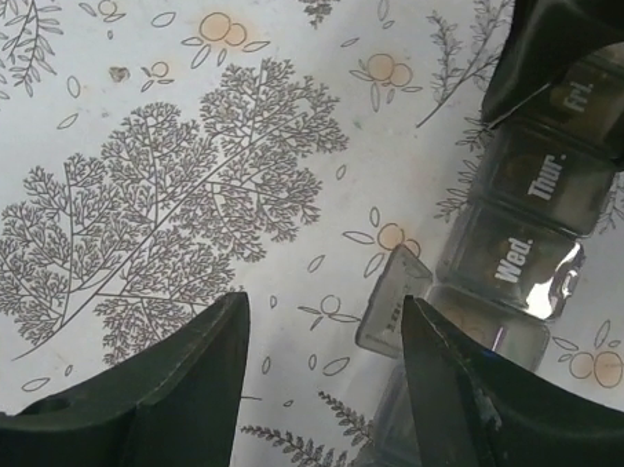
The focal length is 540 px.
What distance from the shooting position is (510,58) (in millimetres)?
162

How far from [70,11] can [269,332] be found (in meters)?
0.130

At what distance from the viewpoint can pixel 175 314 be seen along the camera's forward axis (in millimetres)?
182

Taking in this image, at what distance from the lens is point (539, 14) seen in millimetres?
110

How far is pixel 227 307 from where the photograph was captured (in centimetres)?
13.2

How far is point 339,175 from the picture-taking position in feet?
0.619

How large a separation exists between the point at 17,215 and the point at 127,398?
12.8 centimetres

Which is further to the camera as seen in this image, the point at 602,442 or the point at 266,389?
the point at 266,389

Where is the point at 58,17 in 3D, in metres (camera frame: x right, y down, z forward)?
(-0.087, -0.074, 0.188)

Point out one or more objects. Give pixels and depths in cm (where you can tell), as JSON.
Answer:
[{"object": "open lid", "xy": [391, 305]}, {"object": "strip", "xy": [526, 252], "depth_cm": 16.5}]

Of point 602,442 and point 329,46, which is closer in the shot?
point 602,442

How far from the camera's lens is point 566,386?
0.186m

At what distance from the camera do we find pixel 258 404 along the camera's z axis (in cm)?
18.0

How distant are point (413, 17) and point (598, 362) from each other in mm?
141

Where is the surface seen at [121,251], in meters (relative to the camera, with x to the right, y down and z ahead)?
(-0.064, 0.006, 0.182)

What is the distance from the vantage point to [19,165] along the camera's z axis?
0.183m
